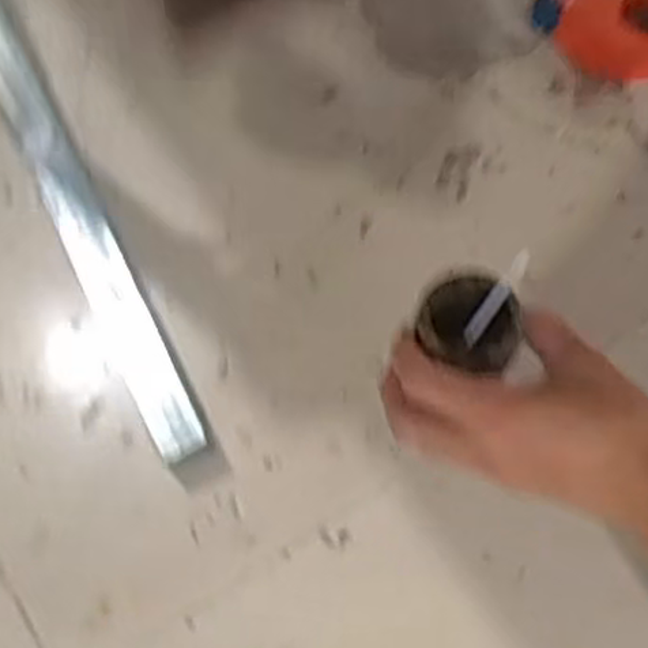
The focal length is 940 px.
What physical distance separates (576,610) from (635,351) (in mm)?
280

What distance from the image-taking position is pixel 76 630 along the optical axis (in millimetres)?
899

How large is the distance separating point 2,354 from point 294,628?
1.382 ft

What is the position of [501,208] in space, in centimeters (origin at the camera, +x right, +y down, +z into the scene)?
(19.8, -12.8, 105.2)

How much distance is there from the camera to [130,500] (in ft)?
3.077

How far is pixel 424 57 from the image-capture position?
107.1cm

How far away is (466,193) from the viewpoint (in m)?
1.057

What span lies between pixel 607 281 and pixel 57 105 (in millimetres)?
622

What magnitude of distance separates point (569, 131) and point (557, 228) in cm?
11.4

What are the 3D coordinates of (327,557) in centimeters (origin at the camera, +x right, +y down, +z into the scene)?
(0.3, 23.0, 91.7)

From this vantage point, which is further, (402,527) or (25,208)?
(25,208)

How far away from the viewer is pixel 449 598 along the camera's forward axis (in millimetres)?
893

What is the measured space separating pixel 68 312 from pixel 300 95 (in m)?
0.348

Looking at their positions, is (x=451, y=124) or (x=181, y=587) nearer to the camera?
(x=181, y=587)

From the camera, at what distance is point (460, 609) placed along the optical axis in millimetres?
888

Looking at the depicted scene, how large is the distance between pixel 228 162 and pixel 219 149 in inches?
0.76

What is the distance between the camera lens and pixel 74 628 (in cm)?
90.0

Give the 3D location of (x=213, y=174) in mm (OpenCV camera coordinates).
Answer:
(-121, -163, 1039)

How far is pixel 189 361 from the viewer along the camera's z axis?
38.23 inches

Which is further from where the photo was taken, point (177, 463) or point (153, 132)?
point (153, 132)

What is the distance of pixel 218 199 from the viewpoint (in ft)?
3.392
